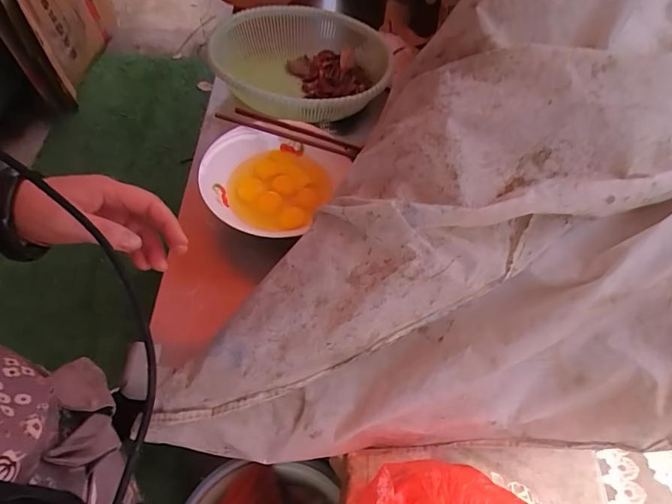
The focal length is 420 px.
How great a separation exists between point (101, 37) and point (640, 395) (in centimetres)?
241.7

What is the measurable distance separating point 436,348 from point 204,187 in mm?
343

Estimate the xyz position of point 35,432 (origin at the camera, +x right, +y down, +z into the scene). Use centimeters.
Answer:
(-19.0, 11.4, 25.4)

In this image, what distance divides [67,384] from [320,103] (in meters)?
0.49

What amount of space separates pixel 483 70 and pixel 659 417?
39.1 centimetres

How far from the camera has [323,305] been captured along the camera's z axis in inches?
16.63

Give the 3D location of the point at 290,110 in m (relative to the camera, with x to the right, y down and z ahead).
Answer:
(-0.069, -0.211, 0.645)

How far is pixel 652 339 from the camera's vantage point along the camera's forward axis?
0.43 meters

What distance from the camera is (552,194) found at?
379mm

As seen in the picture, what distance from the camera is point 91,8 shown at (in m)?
1.98

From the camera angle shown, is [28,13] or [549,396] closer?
[549,396]

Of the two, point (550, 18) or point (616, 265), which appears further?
point (550, 18)

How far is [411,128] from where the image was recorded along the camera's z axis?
438 mm

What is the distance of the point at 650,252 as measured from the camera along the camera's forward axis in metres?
0.41

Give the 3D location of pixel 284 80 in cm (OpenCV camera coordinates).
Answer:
(-9.1, -29.9, 75.9)

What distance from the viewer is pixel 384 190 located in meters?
0.44

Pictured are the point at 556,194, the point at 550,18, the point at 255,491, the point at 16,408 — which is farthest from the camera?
the point at 255,491

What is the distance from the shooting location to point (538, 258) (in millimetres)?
432

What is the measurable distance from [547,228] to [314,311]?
25.2cm

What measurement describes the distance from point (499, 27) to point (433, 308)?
31.3 centimetres

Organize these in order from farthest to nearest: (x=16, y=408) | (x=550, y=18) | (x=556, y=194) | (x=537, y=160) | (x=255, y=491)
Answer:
(x=255, y=491), (x=550, y=18), (x=537, y=160), (x=556, y=194), (x=16, y=408)

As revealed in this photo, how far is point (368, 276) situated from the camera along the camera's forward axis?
0.41m

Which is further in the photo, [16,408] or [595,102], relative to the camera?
[595,102]
